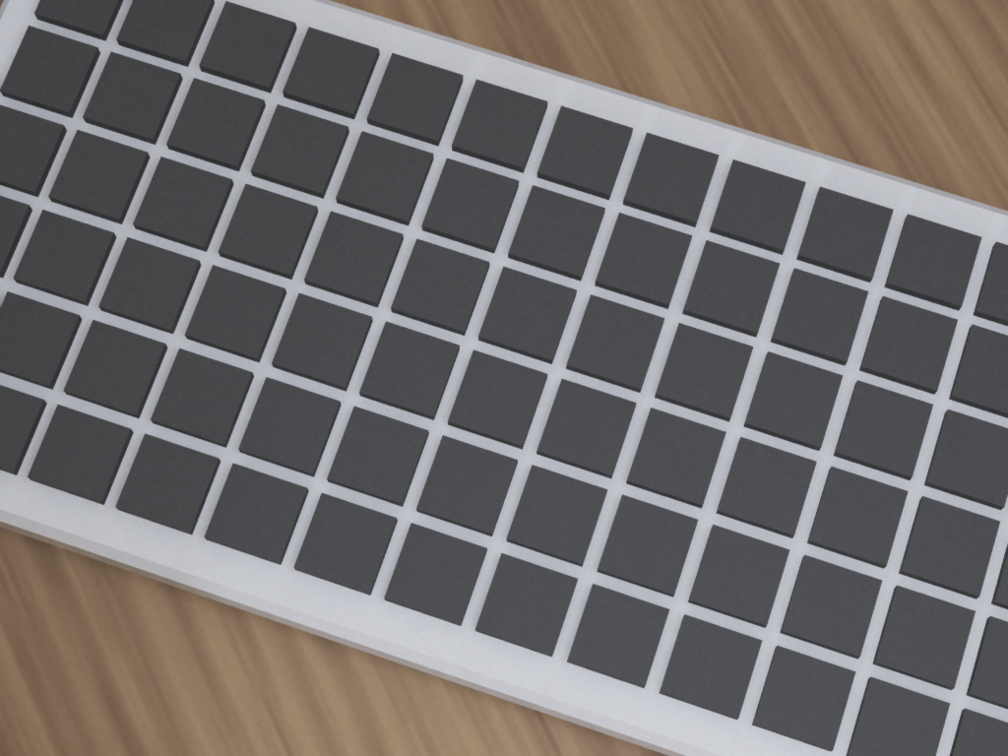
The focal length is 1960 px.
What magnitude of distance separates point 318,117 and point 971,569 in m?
0.16

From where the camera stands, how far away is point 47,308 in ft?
1.32

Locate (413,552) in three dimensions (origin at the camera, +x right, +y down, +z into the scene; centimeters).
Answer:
(-1.8, 3.5, 38.9)

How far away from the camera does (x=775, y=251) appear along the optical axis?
408 mm

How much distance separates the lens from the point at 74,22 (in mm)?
420

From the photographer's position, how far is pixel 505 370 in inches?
15.70

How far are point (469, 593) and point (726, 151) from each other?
10.9cm

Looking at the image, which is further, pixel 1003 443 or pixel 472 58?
pixel 472 58

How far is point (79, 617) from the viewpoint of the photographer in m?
0.40

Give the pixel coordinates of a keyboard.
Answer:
(506, 376)

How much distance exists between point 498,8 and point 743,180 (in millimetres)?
73

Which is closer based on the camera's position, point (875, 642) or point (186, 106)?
point (875, 642)

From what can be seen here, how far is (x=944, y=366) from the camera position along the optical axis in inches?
15.70

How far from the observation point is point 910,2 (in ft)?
1.44

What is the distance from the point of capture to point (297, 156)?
41.2 centimetres

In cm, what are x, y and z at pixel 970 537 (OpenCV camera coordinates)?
(9.3, 3.2, 38.9)
